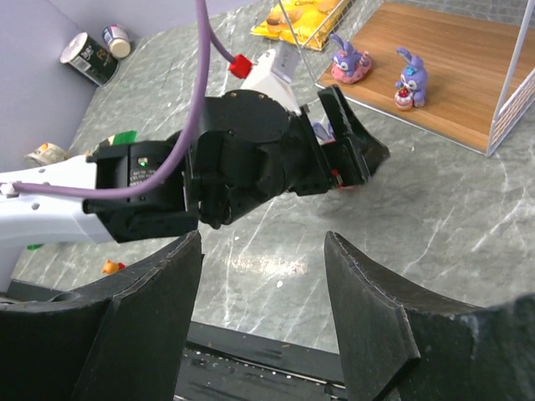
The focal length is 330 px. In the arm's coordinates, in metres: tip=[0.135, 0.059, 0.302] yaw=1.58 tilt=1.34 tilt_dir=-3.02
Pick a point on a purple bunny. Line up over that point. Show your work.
Purple bunny: pixel (415, 77)
Where the gripper would land: (379, 311)
Gap right in the picture ≈ 0.093 m
Gap up in the picture ≈ 0.279 m
Picture right, in the arm's axes = (cos(yaw), sin(yaw)) = (cos(1.58), sin(1.58)) = (-0.009, 1.000)
Picture up, in the arm's axes = (-sin(yaw), cos(yaw)) = (-1.000, -0.009)
Move = gap right × picture right + gap up × picture up = 0.093 × (-0.009, 1.000) + 0.279 × (-1.000, -0.009) = (-0.280, 0.090) m
Target = tip + move = (0.135, 0.059) + (-0.280, 0.090) = (-0.145, 0.149) m
Length of the move = √((-0.280)² + 0.090²) = 0.294 m
Lined up before the move (within 0.02 m)? 0.294 ≥ 0.02, so no
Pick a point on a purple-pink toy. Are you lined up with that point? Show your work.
Purple-pink toy: pixel (352, 64)
Where the gripper would land: (379, 311)
Gap right in the picture ≈ 0.014 m, ignoring height (the point only appears left of the landing spot because of the viewpoint)
Gap up in the picture ≈ 0.349 m
Picture right, in the arm's axes = (cos(yaw), sin(yaw)) = (cos(1.58), sin(1.58)) = (-0.009, 1.000)
Picture up, in the arm's axes = (-sin(yaw), cos(yaw)) = (-1.000, -0.009)
Move = gap right × picture right + gap up × picture up = 0.014 × (-0.009, 1.000) + 0.349 × (-1.000, -0.009) = (-0.349, 0.011) m
Target = tip + move = (0.135, 0.059) + (-0.349, 0.011) = (-0.214, 0.070) m
Length of the move = √((-0.349)² + 0.011²) = 0.349 m
Lined up (within 0.02 m)? 0.349 ≥ 0.02, so no
